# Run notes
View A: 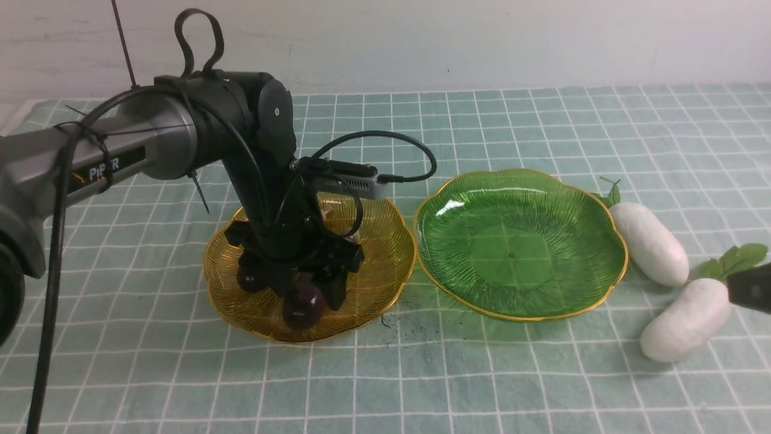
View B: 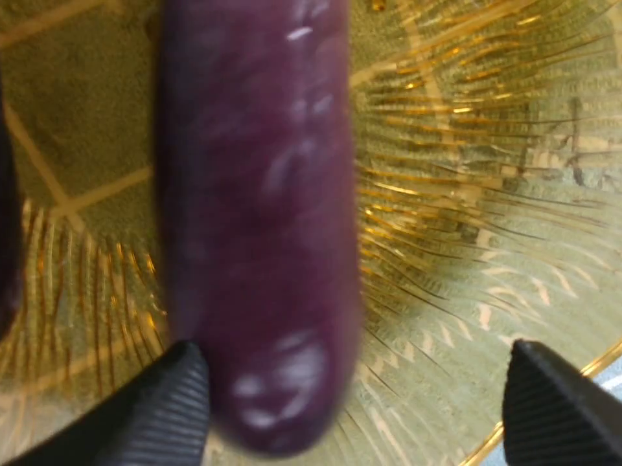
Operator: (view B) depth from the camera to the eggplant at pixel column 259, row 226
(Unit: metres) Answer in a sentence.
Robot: From the lens, the eggplant at pixel column 259, row 226 is about 0.119 metres away.
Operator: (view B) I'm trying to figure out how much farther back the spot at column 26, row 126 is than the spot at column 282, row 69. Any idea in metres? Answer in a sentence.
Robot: Depth-wise, the spot at column 26, row 126 exceeds the spot at column 282, row 69 by 0.020 metres.
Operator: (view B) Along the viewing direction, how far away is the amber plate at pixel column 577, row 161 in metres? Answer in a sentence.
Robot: The estimated depth of the amber plate at pixel column 577, row 161 from the camera is 0.143 metres.
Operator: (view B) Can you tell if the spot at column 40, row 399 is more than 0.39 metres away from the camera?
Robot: no
